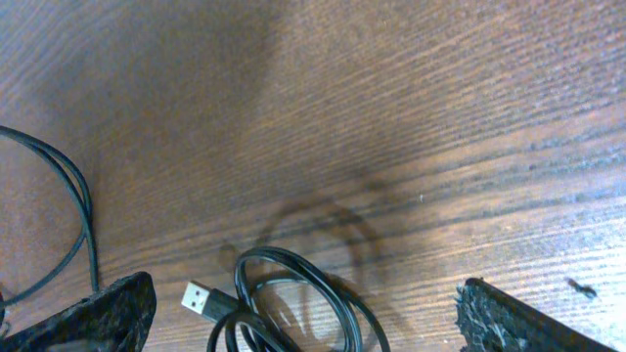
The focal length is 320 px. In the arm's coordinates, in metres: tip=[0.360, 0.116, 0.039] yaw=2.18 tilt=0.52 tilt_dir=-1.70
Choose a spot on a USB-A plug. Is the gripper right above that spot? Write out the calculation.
USB-A plug: at (207, 301)
Spot straight below the gripper: (353, 247)
Offset right in the picture ≈ -0.077 m
Offset up in the picture ≈ -0.038 m
Picture right, in the arm's axes = (cos(yaw), sin(yaw)) = (cos(2.18), sin(2.18)) = (-0.572, 0.820)
Picture up, in the arm's axes = (-sin(yaw), cos(yaw)) = (-0.820, -0.572)
Move = offset right × picture right + offset up × picture up = -0.077 × (-0.572, 0.820) + (-0.038) × (-0.820, -0.572) = (0.075, -0.041) m
New position = tip + move = (0.360, 0.116) + (0.075, -0.041) = (0.435, 0.075) m
Distance to move = √(0.075² + (-0.041)²) = 0.085 m
Lined up (within 0.02 m)? 0.085 ≥ 0.02, so no
